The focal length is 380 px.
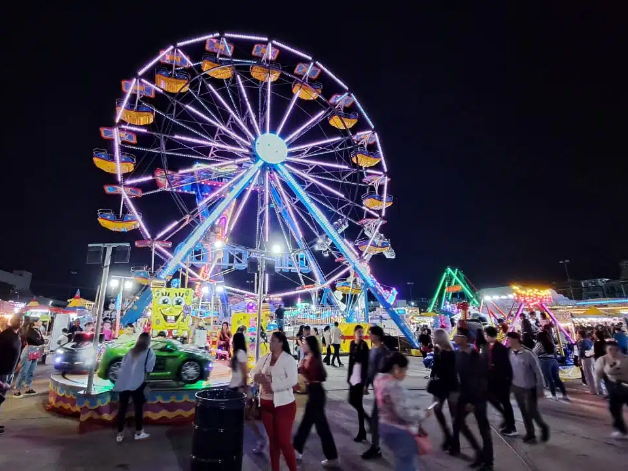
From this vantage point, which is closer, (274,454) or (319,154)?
(274,454)

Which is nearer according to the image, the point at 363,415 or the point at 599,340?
the point at 363,415

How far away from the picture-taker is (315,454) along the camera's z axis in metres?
5.23

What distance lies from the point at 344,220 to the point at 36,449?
16.7 metres

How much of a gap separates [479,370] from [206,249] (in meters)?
19.7

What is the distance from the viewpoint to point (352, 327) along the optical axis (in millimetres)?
18767

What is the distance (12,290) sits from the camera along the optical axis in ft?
169

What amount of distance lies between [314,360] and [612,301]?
2775 cm

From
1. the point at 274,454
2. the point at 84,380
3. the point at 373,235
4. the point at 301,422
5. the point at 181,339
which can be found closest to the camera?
the point at 274,454

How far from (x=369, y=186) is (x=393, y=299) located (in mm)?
7246

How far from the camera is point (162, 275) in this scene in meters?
15.6

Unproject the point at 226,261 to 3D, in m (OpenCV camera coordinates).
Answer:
(-5.65, 1.65, 24.10)

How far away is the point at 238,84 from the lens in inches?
724

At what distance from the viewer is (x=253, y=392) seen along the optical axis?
24.0ft

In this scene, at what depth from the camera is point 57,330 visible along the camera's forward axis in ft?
55.2

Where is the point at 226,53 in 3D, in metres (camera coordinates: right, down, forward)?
(-4.03, -8.32, 17.18)

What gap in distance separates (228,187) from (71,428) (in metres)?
13.4

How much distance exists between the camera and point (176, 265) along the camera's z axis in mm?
16221

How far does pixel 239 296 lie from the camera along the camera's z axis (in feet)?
118

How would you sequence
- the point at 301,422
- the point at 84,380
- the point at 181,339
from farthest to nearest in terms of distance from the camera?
1. the point at 181,339
2. the point at 84,380
3. the point at 301,422

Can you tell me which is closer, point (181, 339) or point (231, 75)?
point (181, 339)

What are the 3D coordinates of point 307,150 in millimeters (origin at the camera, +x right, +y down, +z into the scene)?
(-414, -4365, 19538)

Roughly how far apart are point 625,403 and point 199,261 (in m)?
20.9
